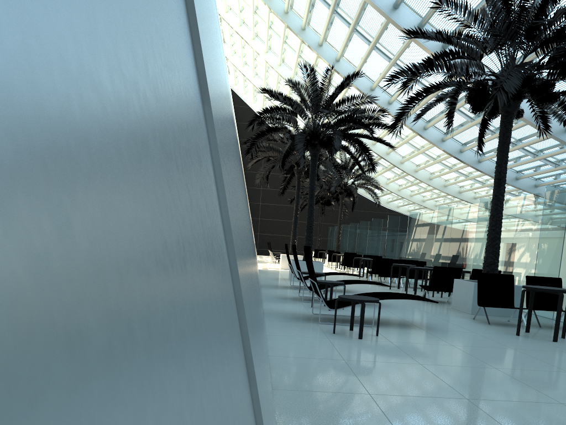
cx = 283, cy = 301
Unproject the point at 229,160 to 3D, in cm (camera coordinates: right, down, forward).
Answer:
(-22, -59, 200)

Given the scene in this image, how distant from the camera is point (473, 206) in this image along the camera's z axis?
1376 centimetres

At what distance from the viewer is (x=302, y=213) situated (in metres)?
39.8

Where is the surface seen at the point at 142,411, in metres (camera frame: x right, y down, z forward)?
(-0.08, 0.06, 0.26)

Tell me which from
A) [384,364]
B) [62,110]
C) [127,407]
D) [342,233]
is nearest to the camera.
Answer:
[62,110]

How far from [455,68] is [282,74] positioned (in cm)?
1865

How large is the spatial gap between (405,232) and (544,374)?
50.4 feet

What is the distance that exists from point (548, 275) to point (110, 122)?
10.9 metres

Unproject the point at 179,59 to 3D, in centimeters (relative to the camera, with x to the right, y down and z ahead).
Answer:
(-17, -40, 79)

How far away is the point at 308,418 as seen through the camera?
10.8ft

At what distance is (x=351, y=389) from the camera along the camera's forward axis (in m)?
4.04

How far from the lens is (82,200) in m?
0.22

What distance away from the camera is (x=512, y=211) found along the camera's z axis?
1163 centimetres

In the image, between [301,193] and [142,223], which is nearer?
[142,223]

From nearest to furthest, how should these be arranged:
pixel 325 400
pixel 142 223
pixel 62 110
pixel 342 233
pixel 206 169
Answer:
pixel 62 110 → pixel 142 223 → pixel 206 169 → pixel 325 400 → pixel 342 233

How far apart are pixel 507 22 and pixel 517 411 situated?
24.4 ft

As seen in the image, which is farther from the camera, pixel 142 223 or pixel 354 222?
pixel 354 222

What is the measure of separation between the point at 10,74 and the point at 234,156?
11.9 ft

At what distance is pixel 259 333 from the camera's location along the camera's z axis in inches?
100

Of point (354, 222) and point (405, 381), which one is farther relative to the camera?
point (354, 222)

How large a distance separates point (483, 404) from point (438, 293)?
1085cm

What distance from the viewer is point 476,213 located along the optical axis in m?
13.5

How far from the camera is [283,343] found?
5.67m
